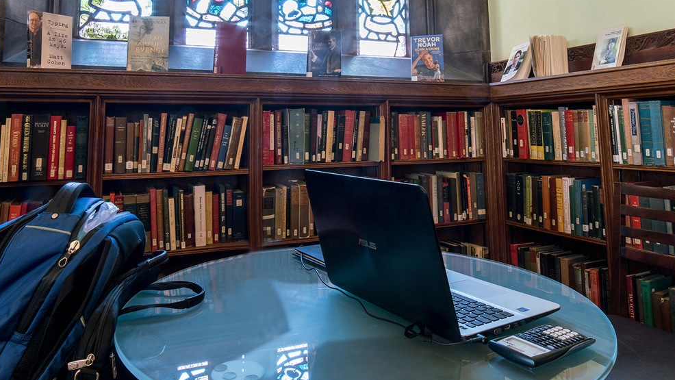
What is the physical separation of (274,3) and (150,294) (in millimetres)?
2277

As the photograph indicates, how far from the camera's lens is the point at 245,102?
214 cm

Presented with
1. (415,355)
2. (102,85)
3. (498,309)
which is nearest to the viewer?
(415,355)

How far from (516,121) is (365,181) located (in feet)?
6.66

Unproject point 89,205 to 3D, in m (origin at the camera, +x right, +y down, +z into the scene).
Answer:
(-0.64, 0.03, 1.12)

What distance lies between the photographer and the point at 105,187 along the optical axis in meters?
2.18

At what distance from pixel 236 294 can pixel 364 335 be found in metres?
0.39

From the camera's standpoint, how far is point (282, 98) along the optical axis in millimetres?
2211

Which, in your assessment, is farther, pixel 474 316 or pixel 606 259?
pixel 606 259

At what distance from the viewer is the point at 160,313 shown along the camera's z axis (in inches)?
41.7

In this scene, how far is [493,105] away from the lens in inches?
105

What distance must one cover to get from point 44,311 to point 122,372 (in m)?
0.24

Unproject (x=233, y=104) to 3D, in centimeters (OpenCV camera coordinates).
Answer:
(-53, -45, 219)

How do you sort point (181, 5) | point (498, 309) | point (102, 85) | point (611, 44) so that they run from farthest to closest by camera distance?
point (181, 5), point (611, 44), point (102, 85), point (498, 309)

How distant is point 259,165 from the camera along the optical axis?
2.20 m

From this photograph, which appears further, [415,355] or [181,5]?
[181,5]

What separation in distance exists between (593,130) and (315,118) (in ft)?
4.54

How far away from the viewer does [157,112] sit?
220 cm

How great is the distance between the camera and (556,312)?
41.5 inches

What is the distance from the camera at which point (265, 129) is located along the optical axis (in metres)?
2.25

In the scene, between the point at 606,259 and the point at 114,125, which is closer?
the point at 114,125

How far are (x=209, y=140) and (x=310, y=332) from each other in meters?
1.45

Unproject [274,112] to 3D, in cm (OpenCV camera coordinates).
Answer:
(-33, -42, 226)
